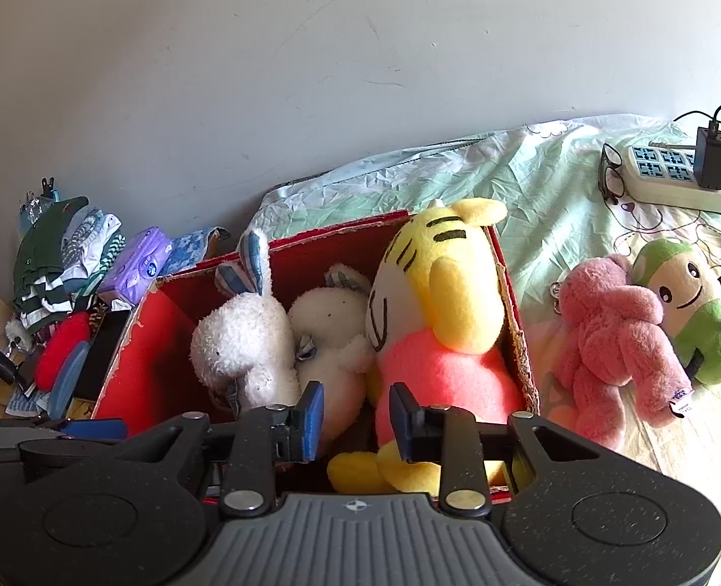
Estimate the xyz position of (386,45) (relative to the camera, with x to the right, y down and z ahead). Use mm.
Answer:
(39, -369, 479)

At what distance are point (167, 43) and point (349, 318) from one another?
0.59 m

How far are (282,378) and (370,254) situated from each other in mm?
113

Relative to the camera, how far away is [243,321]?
224 mm

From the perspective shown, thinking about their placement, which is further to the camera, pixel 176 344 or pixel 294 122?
pixel 294 122

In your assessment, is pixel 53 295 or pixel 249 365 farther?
pixel 53 295

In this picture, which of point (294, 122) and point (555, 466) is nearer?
point (555, 466)

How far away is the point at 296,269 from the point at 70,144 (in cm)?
77.1

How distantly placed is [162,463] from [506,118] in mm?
628

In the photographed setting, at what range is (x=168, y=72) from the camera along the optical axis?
1.713 ft

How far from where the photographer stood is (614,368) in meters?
0.21

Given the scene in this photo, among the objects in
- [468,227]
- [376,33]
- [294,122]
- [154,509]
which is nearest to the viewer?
[154,509]

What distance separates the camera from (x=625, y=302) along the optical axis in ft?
0.70

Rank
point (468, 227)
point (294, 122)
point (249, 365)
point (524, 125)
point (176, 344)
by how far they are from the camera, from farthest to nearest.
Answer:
point (294, 122) → point (524, 125) → point (176, 344) → point (249, 365) → point (468, 227)

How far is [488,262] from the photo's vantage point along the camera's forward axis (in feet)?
0.58

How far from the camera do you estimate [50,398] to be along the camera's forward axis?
459 mm

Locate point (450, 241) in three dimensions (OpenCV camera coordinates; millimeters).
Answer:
(45, -26, 186)

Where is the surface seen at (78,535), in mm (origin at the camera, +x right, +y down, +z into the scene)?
(-44, 37, 37)

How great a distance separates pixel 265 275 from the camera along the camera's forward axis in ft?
0.86

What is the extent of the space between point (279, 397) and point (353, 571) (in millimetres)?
174

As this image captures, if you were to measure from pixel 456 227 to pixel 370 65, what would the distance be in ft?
1.46

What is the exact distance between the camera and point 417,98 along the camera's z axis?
21.10 inches

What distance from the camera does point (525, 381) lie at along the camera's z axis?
0.15 metres
